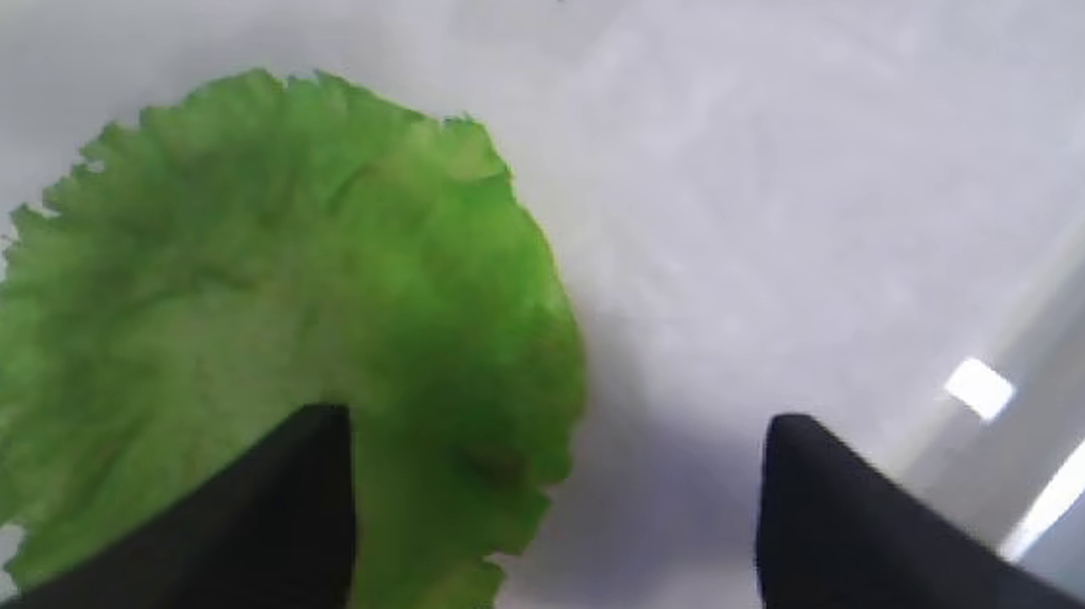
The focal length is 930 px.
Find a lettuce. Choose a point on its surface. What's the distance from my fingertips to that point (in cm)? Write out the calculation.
Where the fingertips would meet: pixel (566, 457), depth ≈ 12.2 cm
Lettuce: pixel (237, 312), depth ≈ 17.5 cm
Forward = object depth - fingertip depth = 17.5 - 12.2 = 5.3 cm
Right of the fingertips ≈ -6.2 cm
Down from the fingertips ≈ -1.6 cm
Distance = √(forward² + right² + down²) = √(5.3² + (-6.2)² + (-1.6)²) = 8.3 cm
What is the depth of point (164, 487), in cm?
17.4
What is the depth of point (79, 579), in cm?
7.6
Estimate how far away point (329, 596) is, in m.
0.111
